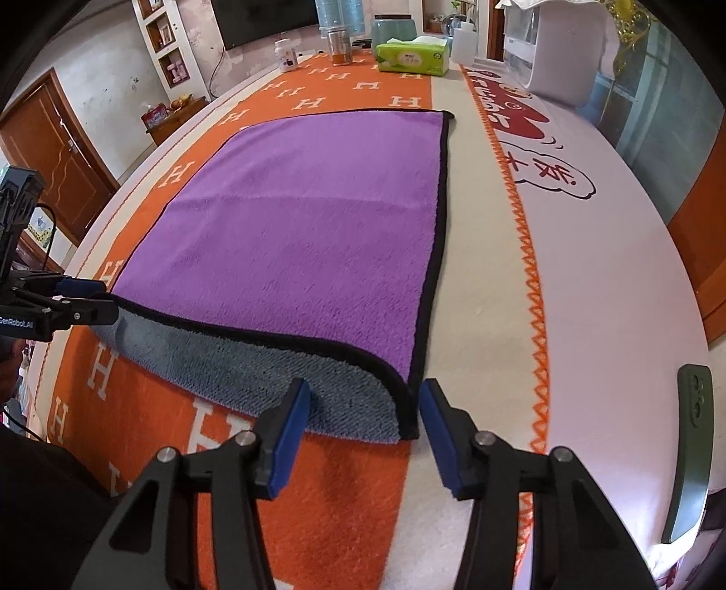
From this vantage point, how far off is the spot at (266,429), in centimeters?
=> ~8.3 cm
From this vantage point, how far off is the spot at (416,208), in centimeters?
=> ~18.9 cm
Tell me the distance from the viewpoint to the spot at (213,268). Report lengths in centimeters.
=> ~18.2 cm
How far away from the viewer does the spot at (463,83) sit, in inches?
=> ~13.9 in
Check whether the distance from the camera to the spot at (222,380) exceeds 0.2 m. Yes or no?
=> No
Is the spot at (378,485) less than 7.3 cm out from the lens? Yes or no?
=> No
